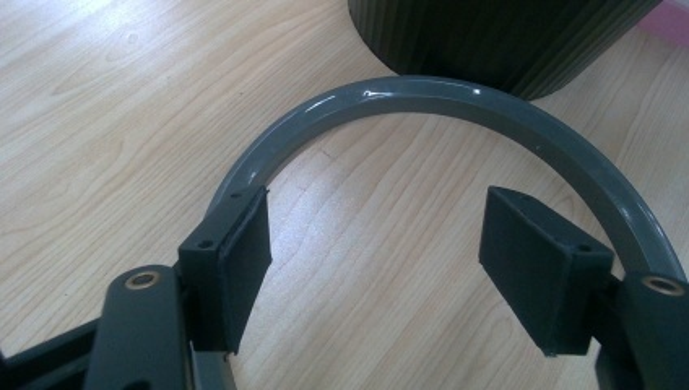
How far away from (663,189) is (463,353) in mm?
174

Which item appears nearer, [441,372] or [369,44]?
[441,372]

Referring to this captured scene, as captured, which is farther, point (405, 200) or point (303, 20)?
point (303, 20)

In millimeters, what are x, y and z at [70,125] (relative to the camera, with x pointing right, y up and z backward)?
(-170, 43, -217)

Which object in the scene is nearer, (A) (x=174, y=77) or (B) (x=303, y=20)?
(A) (x=174, y=77)

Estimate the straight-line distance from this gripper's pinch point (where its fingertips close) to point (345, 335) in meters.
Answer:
0.093

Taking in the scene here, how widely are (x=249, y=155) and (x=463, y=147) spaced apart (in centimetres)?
13.4

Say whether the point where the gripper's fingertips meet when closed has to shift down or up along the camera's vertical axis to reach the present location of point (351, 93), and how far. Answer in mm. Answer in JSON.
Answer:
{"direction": "up", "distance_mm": 70}

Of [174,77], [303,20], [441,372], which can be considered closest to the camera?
[441,372]

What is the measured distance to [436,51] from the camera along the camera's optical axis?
21.6 centimetres

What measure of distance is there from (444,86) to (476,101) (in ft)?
0.074

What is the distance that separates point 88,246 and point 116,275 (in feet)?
0.079

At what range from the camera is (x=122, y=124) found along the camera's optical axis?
0.720 ft

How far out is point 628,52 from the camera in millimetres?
270

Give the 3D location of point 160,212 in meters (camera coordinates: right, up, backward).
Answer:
(-0.104, -0.010, -0.199)

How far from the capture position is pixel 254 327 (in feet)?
0.587

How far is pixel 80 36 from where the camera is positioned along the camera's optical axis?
24.4cm

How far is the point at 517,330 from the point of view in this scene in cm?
18.6

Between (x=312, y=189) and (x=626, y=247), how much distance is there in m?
0.183

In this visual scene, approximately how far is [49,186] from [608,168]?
324 millimetres

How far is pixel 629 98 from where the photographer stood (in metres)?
0.253

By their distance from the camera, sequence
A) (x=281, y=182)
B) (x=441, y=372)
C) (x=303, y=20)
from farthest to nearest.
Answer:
(x=303, y=20) > (x=281, y=182) > (x=441, y=372)

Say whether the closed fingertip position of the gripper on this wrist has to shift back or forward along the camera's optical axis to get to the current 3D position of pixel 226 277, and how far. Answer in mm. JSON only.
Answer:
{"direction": "back", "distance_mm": 41}

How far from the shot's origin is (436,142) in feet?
0.748

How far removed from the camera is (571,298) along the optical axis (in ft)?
0.231

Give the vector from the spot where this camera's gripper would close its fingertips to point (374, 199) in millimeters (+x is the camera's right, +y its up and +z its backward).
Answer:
(8, 5, -97)

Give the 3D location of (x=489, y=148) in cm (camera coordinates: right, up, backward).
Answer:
(9.5, 3.0, -22.9)
